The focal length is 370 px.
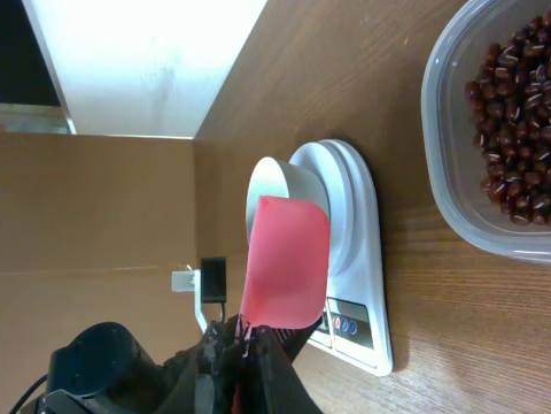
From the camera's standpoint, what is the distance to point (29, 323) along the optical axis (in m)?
0.953

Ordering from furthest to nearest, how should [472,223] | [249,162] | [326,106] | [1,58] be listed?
[1,58] → [249,162] → [326,106] → [472,223]

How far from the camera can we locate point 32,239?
39.18 inches

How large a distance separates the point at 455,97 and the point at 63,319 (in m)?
1.104

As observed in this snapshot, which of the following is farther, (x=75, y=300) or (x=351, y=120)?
(x=75, y=300)

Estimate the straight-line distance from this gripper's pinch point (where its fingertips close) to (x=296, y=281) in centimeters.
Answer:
2.3

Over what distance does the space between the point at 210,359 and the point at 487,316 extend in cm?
23.4

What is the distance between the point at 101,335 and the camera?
278 mm

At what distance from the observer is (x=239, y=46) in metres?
0.726

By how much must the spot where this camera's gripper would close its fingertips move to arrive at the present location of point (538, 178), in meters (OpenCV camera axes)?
(0.121, -0.047, 0.074)

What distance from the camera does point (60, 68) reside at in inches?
29.45

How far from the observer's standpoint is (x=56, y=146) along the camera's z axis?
42.01 inches

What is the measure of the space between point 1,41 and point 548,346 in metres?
1.423

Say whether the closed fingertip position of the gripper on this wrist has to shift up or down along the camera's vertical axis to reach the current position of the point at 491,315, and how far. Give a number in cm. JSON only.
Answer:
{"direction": "down", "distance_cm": 3.4}

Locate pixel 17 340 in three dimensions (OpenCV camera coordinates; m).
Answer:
(-0.687, 0.357, 0.935)

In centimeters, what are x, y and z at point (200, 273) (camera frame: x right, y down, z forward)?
(-7.0, 6.1, 33.9)

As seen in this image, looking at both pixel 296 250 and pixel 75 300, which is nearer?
pixel 296 250

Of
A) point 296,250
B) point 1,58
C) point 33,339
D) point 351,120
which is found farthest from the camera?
point 1,58

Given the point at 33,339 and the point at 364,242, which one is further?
the point at 33,339

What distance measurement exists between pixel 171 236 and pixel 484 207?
1.042 meters

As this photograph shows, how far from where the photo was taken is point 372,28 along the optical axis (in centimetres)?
35.7

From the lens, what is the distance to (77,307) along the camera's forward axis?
100.3cm

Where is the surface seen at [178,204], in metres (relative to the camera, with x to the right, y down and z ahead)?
(-0.307, -0.009, 1.157)

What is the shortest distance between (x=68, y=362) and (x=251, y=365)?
0.255m

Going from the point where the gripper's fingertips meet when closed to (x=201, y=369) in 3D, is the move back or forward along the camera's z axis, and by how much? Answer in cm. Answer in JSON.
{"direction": "back", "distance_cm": 2.7}

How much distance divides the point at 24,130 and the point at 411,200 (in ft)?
3.784

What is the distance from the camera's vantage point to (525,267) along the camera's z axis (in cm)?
22.7
